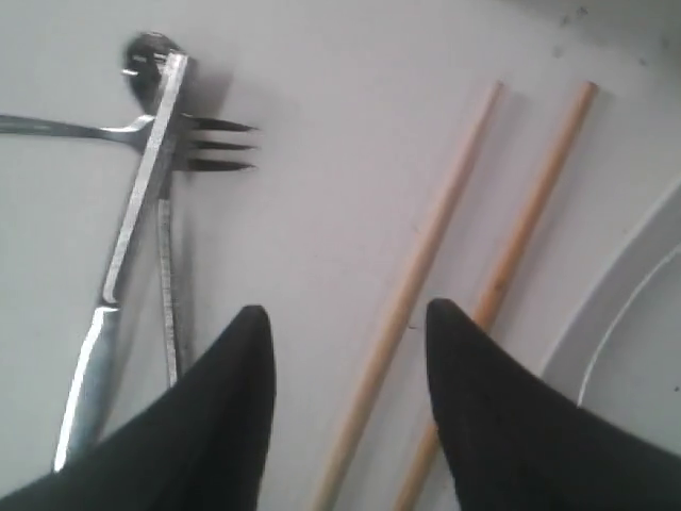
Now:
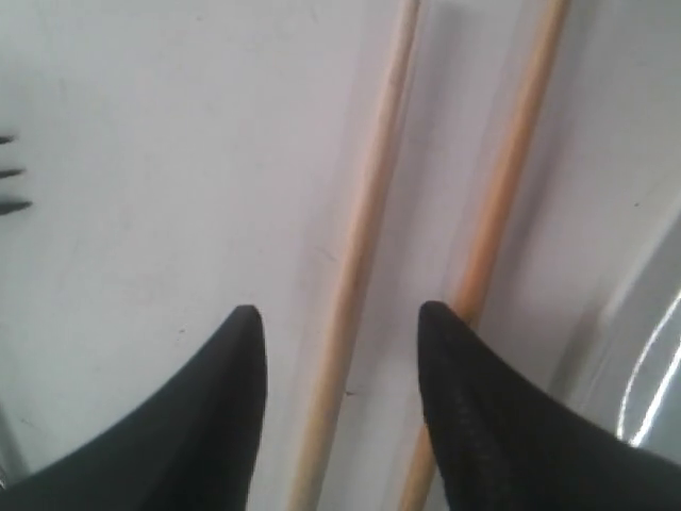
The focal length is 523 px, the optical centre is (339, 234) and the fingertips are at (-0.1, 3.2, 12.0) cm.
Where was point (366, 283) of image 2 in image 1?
[434, 254]
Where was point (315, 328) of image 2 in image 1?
[394, 280]
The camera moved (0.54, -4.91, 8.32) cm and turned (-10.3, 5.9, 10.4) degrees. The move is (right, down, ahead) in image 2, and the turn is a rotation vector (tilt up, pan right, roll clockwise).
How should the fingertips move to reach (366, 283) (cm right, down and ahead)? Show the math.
In image 1: (434, 254)
Lens distortion: small
With the camera's turn undone = (434, 254) rotated by (10.3, -5.9, -10.4) degrees = (374, 148)
Parallax in y = 148 − 283 = -135 px
Pixels from centre = 148 − 234 = -86 px
Depth = (focal length × move down − pixels from centre × move ahead) ÷ parallax = (523 × (-4.91) − (-86) × 8.32) ÷ (-135) = (-2567.93 − (-715.52)) ÷ (-135) = -1852.41 ÷ (-135) = 13.7 cm
Right of the camera = (x − centre x) × depth ÷ focal length = (366 − 339) × 13.7 ÷ 523 = 0.7 cm
Down from the camera = (y − centre y) × depth ÷ focal length = (283 − 234) × 13.7 ÷ 523 = 1.3 cm
From the fingertips = (right, down, depth) − fingertips = (0.7, 1.3, 13.7) − (-0.1, 3.2, 12.0) = (0.8, -1.9, 1.7) cm
Between the fingers? no
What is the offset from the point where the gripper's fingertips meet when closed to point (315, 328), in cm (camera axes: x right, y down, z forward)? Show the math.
In image 1: (394, 280)
Lens distortion: small
With the camera's turn undone = (394, 280) rotated by (10.3, -5.9, -10.4) degrees = (339, 180)
Parallax in y = 180 − 328 = -148 px
Pixels from centre = 180 − 234 = -54 px
Depth = (focal length × move down − pixels from centre × move ahead) ÷ parallax = (523 × (-4.91) − (-54) × 8.32) ÷ (-148) = (-2567.93 − (-449.28)) ÷ (-148) = -2118.65 ÷ (-148) = 14.3 cm
Right of the camera = (x − centre x) × depth ÷ focal length = (315 − 339) × 14.3 ÷ 523 = -0.7 cm
Down from the camera = (y − centre y) × depth ÷ focal length = (328 − 234) × 14.3 ÷ 523 = 2.6 cm
From the fingertips = (right, down, depth) − fingertips = (-0.7, 2.6, 14.3) − (-0.1, 3.2, 12.0) = (-0.6, -0.6, 2.3) cm
Between the fingers? no
